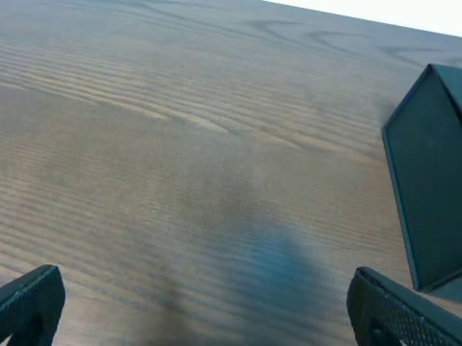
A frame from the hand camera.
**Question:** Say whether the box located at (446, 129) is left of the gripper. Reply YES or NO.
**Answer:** NO

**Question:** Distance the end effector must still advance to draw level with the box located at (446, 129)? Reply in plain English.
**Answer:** The box located at (446, 129) lies ahead of the gripper tips, along the gripper axis, by 156 mm.

